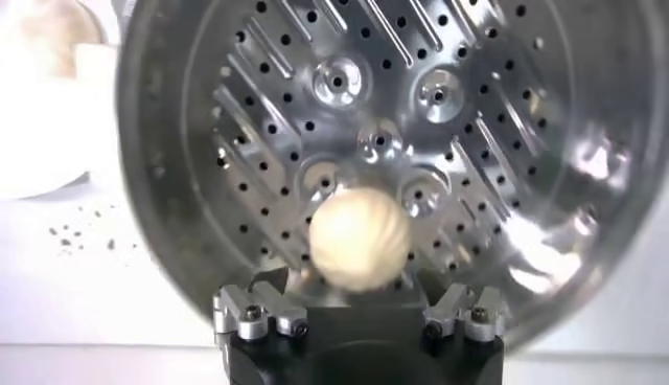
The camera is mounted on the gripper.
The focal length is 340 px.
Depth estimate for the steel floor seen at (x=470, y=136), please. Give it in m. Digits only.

0.263

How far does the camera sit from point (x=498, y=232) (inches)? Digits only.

10.9

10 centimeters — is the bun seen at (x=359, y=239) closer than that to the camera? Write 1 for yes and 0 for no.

0

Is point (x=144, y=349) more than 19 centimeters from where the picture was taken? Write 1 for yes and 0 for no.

1

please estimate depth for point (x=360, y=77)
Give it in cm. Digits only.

24.9

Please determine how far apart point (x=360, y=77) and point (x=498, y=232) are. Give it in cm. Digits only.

16.5

